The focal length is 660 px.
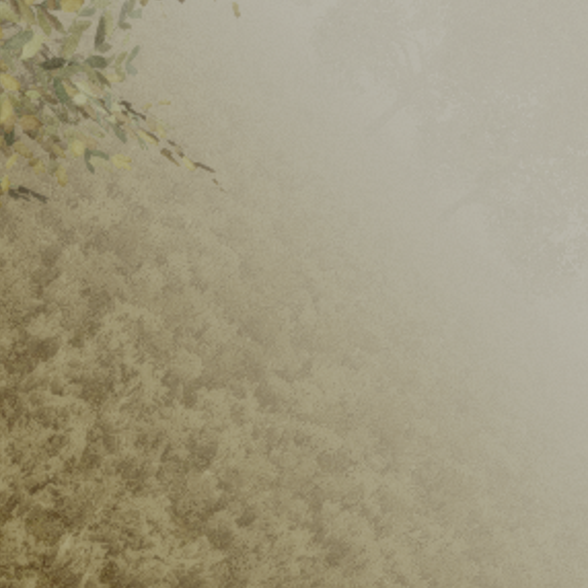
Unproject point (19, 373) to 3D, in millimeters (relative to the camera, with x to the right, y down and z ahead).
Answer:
(-2511, 719, 5783)

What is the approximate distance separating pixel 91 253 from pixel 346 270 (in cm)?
707

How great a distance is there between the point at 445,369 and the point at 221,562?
10.6m

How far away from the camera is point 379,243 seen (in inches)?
755

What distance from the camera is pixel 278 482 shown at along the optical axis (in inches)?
282

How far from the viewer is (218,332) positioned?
8.68m

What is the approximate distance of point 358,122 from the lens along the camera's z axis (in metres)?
32.3

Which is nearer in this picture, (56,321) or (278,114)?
(56,321)

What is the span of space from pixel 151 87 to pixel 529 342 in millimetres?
16862

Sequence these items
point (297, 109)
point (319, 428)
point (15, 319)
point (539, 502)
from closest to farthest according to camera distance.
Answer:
point (15, 319), point (319, 428), point (539, 502), point (297, 109)

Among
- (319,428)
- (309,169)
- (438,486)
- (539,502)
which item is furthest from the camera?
(309,169)

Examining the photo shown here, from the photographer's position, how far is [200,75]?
60.9 ft

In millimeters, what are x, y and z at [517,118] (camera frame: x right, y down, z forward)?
(8298, -6261, 28222)

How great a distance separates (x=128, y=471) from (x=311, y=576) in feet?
7.30

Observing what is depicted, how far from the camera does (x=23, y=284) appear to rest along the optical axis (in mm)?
6092

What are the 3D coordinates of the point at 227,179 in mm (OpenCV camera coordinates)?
(-1308, -2029, 13089)

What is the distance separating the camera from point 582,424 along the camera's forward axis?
22.1 metres

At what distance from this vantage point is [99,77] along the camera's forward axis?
5579 mm

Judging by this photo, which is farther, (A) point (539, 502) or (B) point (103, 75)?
(A) point (539, 502)

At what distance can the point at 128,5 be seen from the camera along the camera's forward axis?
19.3 ft

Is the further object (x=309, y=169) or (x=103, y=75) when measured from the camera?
(x=309, y=169)

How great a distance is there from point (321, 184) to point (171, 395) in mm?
12885
